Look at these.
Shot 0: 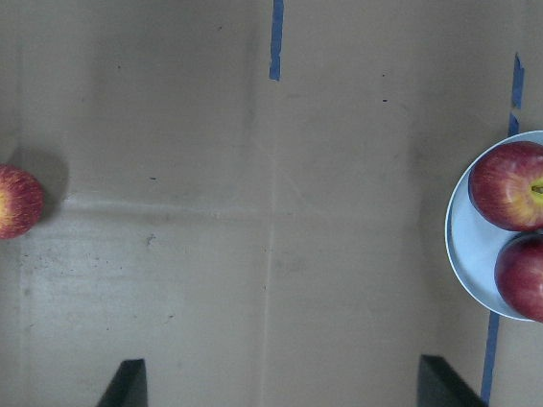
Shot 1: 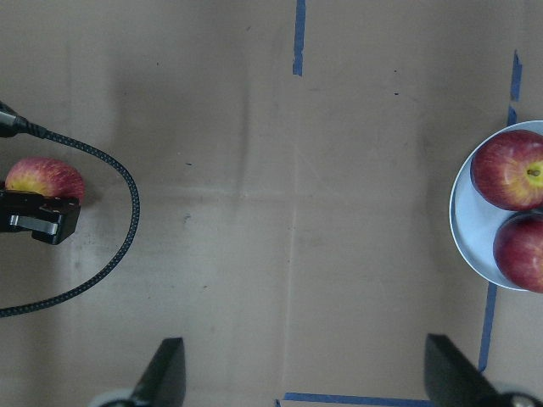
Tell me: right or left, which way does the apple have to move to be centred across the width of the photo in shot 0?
right
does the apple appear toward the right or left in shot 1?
right
